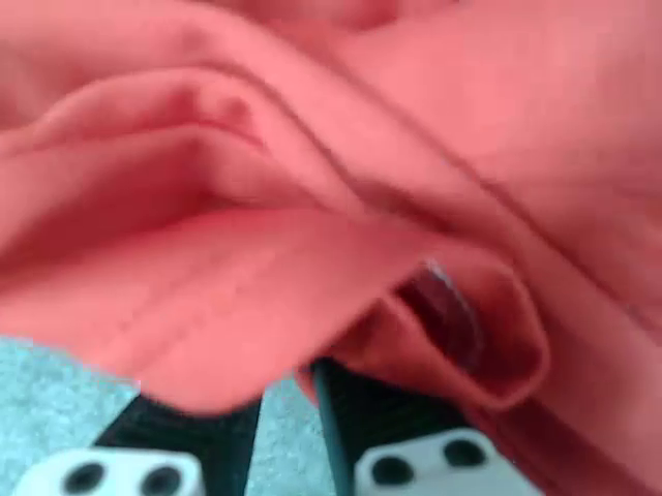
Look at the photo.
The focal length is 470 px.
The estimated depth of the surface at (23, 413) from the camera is 0.163m.
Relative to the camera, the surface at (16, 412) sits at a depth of 0.164m.
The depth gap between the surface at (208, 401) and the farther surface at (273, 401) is 0.069m.
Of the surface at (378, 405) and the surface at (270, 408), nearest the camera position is the surface at (378, 405).
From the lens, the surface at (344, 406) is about 0.090m away.
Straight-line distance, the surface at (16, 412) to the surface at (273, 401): 0.091m.
